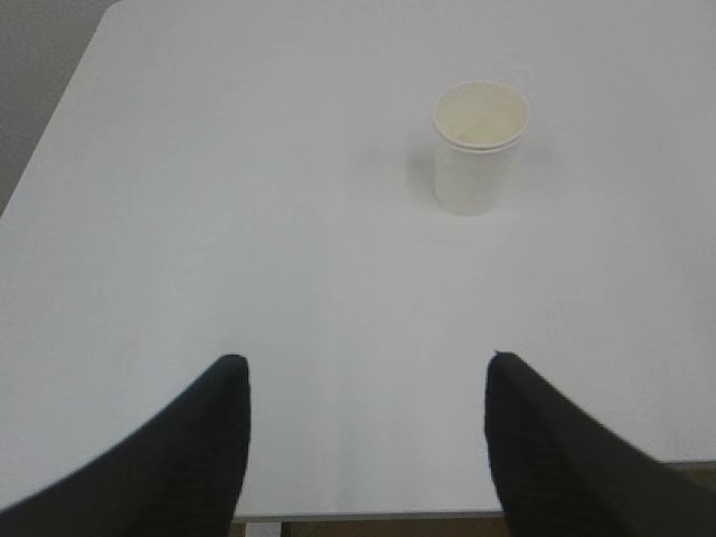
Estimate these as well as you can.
Question: How wide must the gripper open to fit around the cup?
A: 95 mm
B: 54 mm
Answer: B: 54 mm

Question: How far from the camera would you say the cup is?
A: 436 mm
B: 806 mm
C: 1490 mm
Answer: A: 436 mm

Question: Compute the real length of the cup.
A: 100 mm
B: 58 mm
Answer: A: 100 mm

